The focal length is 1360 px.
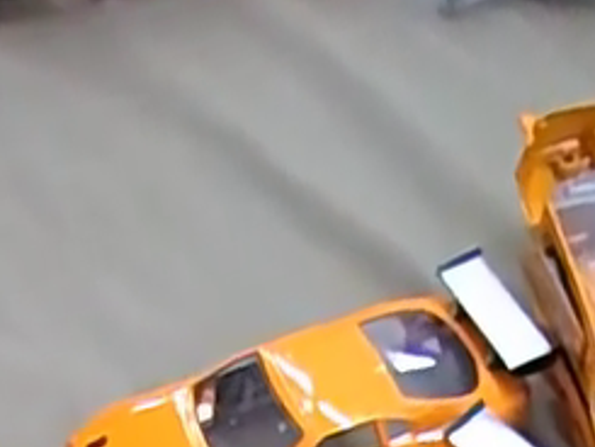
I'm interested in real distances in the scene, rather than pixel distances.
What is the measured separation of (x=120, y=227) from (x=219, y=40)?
0.107m

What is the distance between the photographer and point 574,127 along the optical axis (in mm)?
395

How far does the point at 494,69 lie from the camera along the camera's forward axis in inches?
19.31

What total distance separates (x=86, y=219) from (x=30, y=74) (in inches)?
3.89

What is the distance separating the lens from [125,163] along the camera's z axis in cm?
45.9

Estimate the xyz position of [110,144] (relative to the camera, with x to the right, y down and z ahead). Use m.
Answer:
(-0.063, -0.026, 0.468)

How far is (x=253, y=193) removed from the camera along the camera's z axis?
444mm

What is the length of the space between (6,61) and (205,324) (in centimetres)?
16.3

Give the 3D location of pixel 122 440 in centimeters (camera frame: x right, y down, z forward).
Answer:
(-4.6, 5.7, 35.6)

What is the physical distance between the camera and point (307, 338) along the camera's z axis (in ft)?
1.209

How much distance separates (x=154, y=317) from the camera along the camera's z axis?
1.361 ft

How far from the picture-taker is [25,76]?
0.516m

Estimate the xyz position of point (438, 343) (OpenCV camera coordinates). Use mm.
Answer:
(41, 35, 390)

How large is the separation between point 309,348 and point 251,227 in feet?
0.252

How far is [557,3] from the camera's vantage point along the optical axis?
0.510m

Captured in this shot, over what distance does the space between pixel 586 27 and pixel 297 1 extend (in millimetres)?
111

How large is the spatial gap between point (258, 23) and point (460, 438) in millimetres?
235

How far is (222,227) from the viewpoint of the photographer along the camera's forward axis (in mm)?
437
